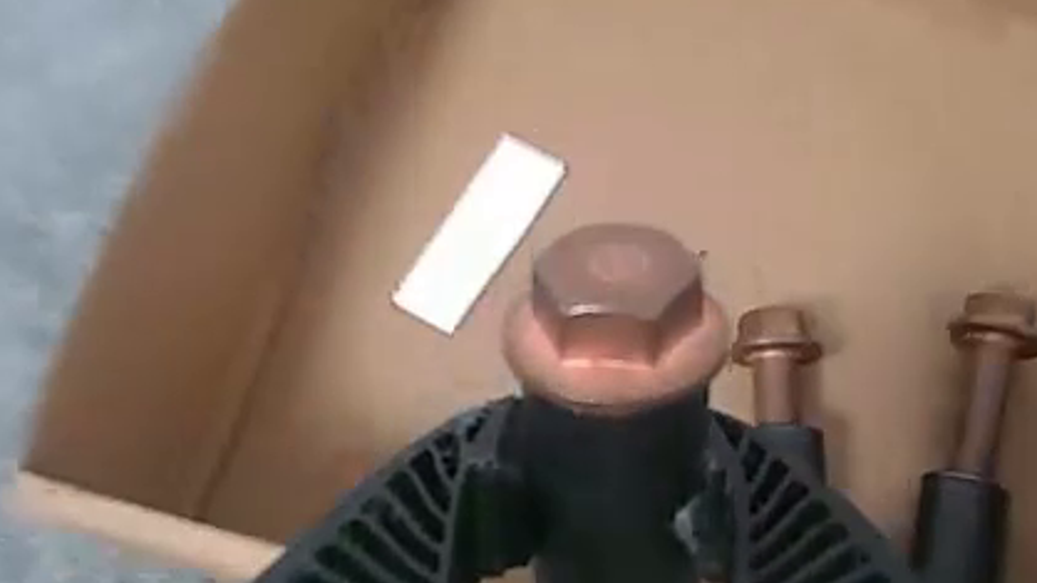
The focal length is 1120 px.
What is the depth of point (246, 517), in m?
0.244
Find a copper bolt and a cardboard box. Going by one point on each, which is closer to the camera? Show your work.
Copper bolt: pixel (777, 343), depth: about 24.0 cm
Cardboard box: pixel (876, 38), depth: about 29.4 cm
Compare the depths: 24.0 < 29.4
Closer to the camera: copper bolt
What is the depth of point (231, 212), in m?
0.240
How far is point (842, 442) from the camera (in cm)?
24.6
